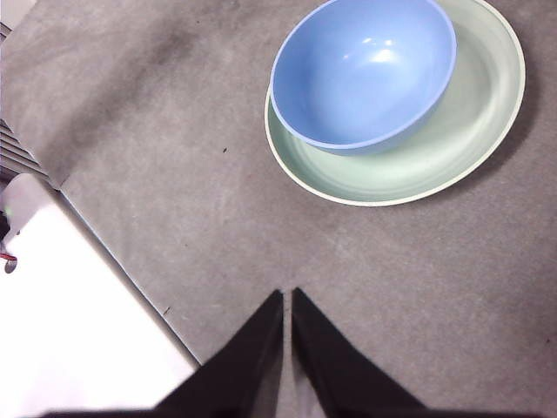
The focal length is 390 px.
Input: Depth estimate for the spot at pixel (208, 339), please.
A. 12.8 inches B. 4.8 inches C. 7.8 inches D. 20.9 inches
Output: A
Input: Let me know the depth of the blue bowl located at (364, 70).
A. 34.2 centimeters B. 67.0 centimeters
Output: A
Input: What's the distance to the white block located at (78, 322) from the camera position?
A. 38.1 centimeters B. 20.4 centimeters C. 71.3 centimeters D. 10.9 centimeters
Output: A
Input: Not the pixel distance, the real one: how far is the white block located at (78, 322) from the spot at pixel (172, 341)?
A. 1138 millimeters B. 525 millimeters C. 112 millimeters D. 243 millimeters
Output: C
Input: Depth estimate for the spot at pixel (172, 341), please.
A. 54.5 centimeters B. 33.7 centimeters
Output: B
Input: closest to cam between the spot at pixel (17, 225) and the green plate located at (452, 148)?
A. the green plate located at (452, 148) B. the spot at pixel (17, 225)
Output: A
